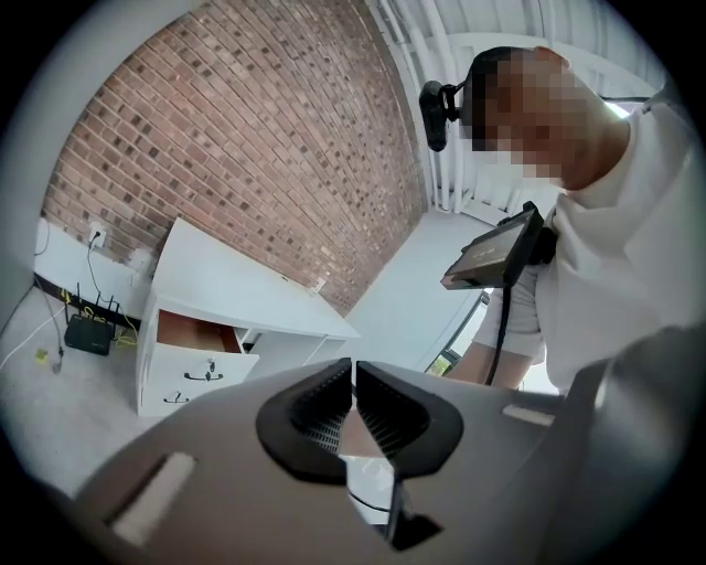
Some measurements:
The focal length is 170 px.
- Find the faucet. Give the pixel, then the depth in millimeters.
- not in view
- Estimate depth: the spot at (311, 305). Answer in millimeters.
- 1150 millimetres
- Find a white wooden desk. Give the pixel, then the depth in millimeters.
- (237, 281), 620 millimetres
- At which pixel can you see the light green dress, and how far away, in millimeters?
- not in frame
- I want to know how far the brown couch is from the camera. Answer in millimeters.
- not visible
